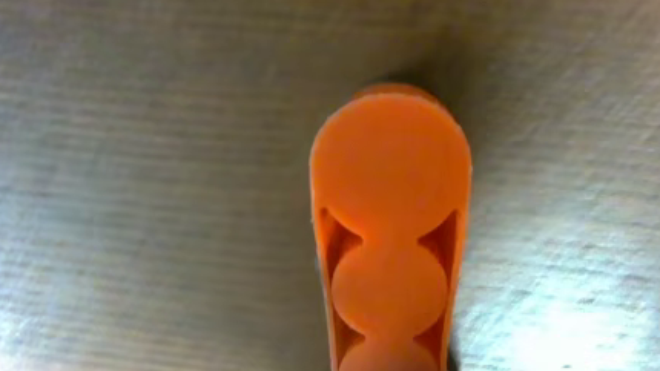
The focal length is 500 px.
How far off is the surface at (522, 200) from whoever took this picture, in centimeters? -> ~8.0 cm
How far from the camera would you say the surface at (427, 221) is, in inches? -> ~2.5 in
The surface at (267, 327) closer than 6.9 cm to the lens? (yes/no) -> no
